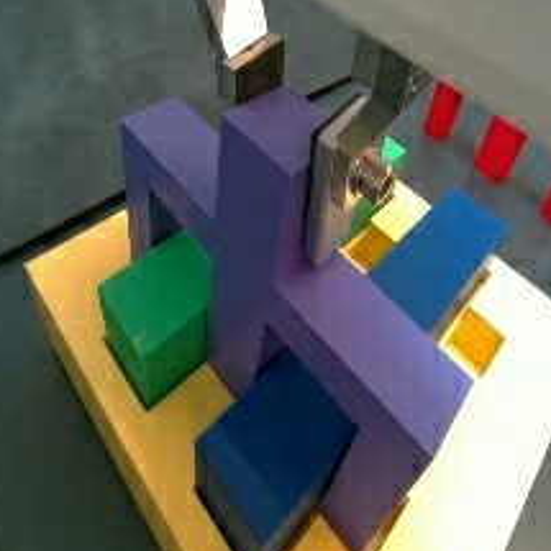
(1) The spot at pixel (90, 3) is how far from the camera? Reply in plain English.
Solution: The camera is separated from the spot at pixel (90, 3) by 311 millimetres.
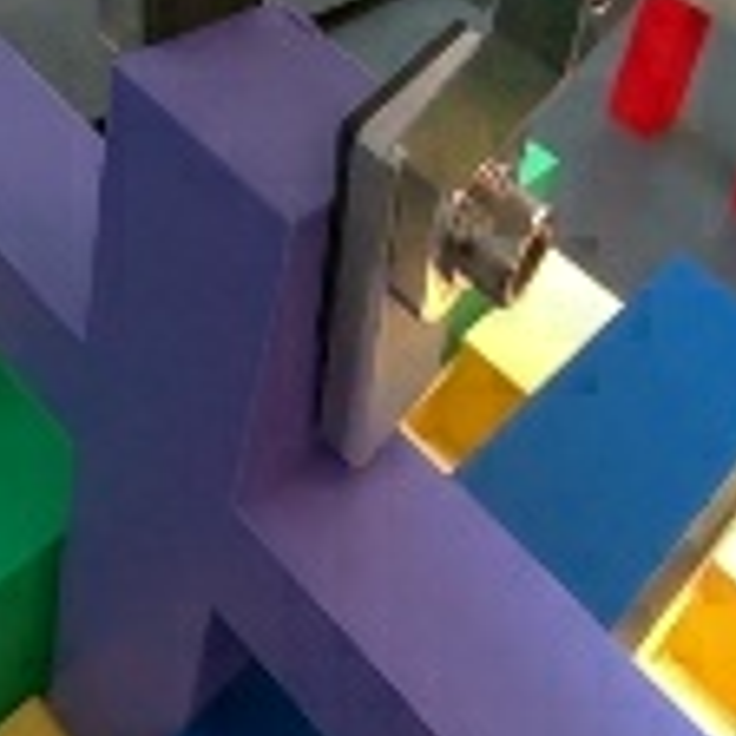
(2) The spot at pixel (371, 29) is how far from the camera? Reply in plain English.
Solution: The camera is separated from the spot at pixel (371, 29) by 490 millimetres.
